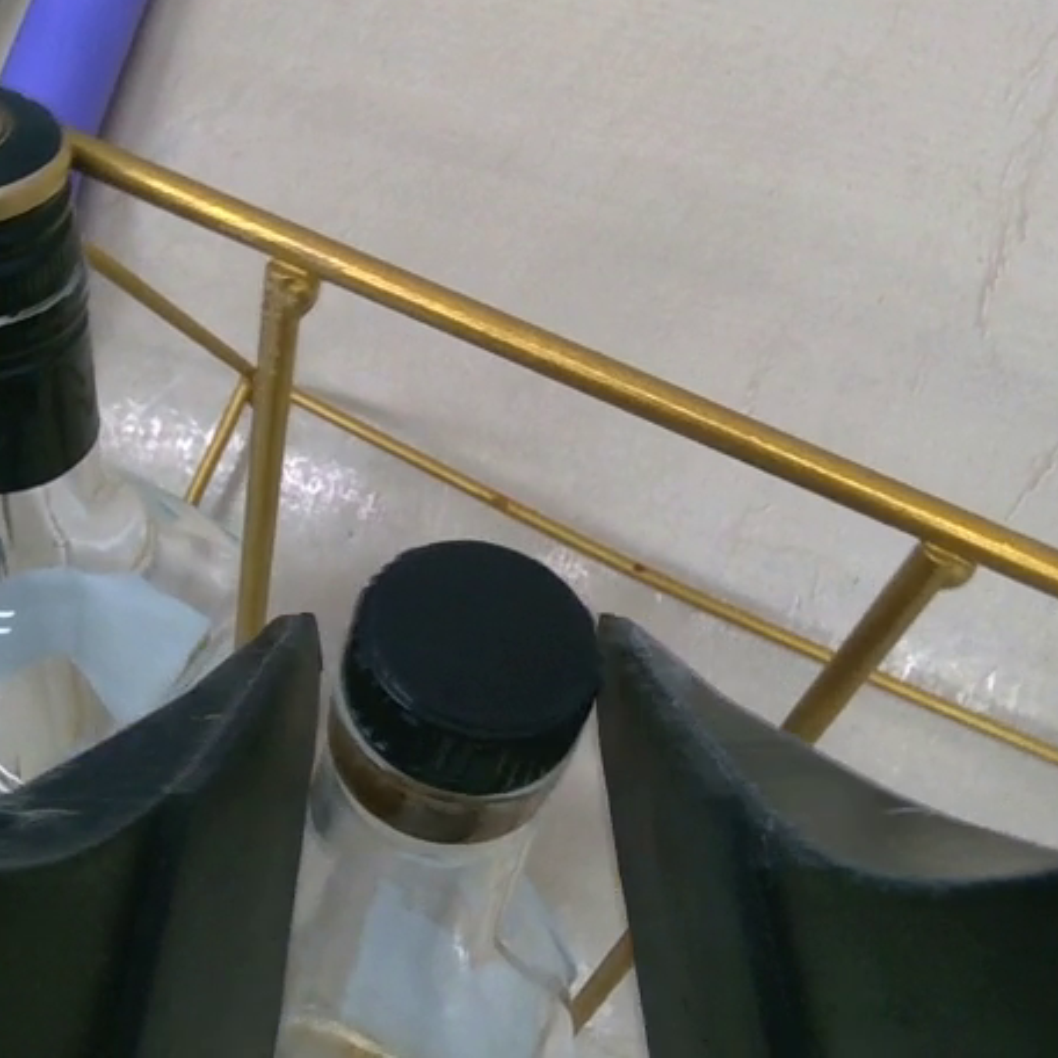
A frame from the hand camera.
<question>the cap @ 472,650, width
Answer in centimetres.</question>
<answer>I'd put it at 2.7 centimetres.</answer>
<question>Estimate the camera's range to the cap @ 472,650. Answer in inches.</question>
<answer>Roughly 4.3 inches from the viewpoint.</answer>
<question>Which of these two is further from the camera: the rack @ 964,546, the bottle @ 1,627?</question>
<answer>The bottle is farther.</answer>
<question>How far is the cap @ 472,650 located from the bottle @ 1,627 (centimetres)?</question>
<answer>About 8.6 centimetres.</answer>
